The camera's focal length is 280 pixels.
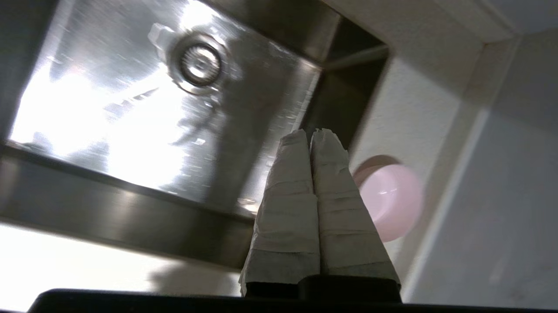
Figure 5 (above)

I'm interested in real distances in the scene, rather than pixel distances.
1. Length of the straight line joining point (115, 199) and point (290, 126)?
Estimated: 0.364m.
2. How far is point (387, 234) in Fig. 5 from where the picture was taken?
I'd say 0.440m.
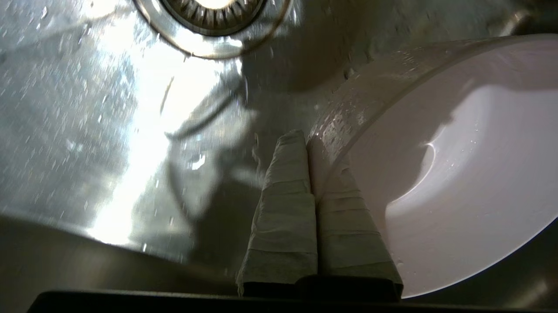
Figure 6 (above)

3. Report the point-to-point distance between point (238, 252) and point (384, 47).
Best guess: 0.263m.
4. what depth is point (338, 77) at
Estimated at 0.268m.
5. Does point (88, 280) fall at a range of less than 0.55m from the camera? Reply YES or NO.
YES
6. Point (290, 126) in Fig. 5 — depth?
0.618m or so.
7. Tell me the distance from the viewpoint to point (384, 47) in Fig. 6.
0.256m.
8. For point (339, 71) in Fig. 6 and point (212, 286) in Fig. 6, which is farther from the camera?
Point (212, 286) in Fig. 6.
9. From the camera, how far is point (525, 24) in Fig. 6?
0.230m or so.
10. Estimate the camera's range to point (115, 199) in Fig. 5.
The camera is 0.480m from point (115, 199) in Fig. 5.
